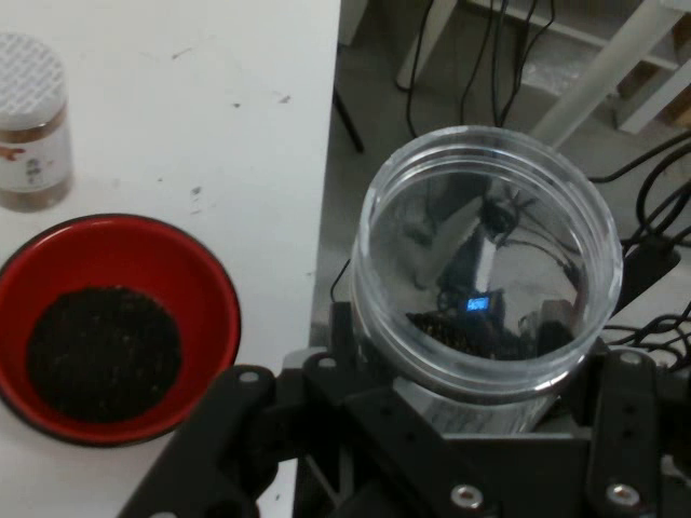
Tell me the distance from the viewpoint to the bowl at (217,292).
Answer: 44.7 cm
Tell me the distance from the viewpoint to the spice jar at (32,141).
Answer: 41.5 cm
Tell me the distance from the viewpoint to the spot at (89,457).
Answer: 42.7 cm
Tell me the distance from the viewpoint to the spot at (362,93).
Answer: 136.4 cm
Tell me the distance from the viewpoint to the spot at (439,111).
Answer: 138.1 cm
Tell me the distance from the viewpoint to the spot at (610,441).
Answer: 11.1 cm
What's the range from the camera to the spot at (81,444)?
Answer: 37.7 cm
